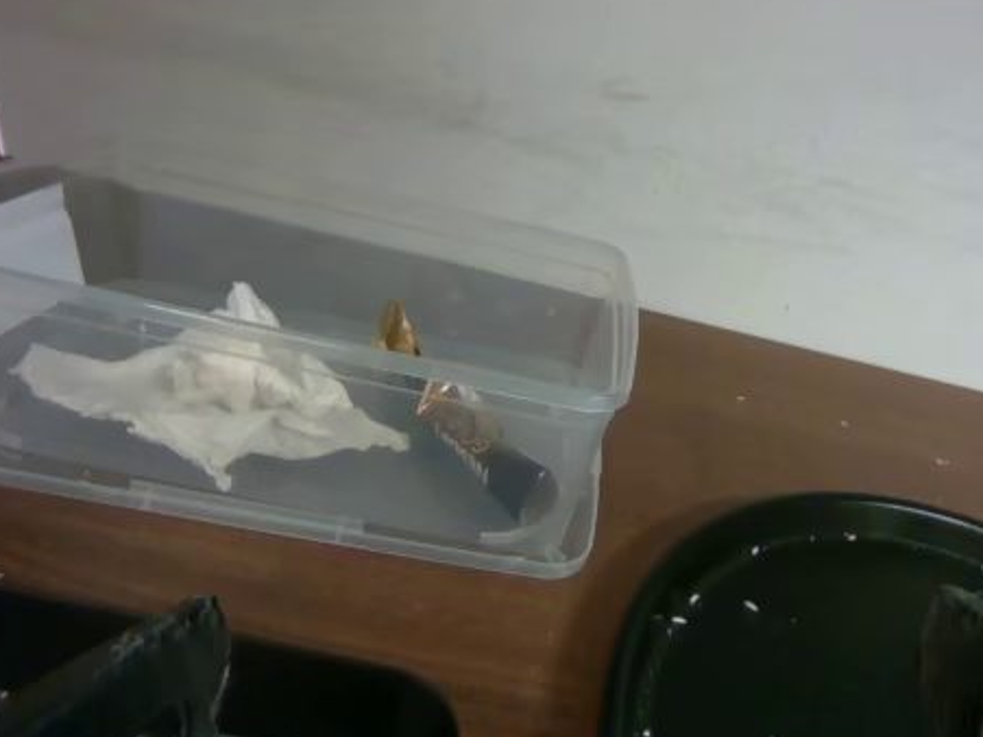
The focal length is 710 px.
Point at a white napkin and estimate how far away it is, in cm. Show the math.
Position in the image: (219, 397)
Opposite edges: (19, 366), (372, 446)
Size in the image = √((372 - 19)² + (446 - 366)²) = 362 px
True size ≈ 15.4 cm
Distance = focal length · true size / size in the image = 710 · 15.4 / 362 = 30.2 cm
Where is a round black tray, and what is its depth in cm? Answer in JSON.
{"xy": [766, 659], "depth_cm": 31.8}
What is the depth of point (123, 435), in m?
0.314
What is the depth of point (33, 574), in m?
0.277
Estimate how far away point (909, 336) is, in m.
0.624
